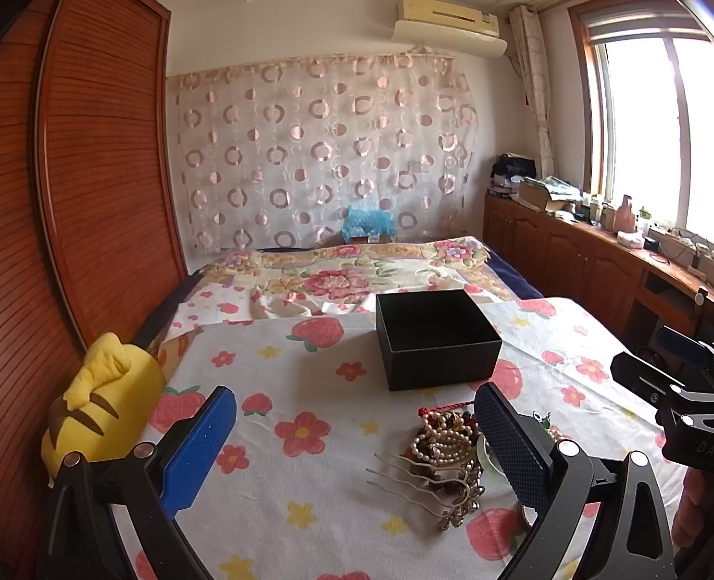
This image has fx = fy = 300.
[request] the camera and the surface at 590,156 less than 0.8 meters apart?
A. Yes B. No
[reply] B.
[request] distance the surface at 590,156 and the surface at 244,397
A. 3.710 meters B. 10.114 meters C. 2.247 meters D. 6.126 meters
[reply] C.
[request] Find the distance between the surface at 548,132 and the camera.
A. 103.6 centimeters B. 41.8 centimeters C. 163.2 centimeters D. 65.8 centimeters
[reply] C.
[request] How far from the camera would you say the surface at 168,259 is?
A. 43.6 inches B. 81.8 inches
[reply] A.
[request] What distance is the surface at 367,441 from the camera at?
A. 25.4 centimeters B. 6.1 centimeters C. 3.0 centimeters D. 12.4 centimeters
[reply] A.
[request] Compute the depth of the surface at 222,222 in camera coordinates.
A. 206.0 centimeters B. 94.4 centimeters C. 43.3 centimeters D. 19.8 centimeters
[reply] A.
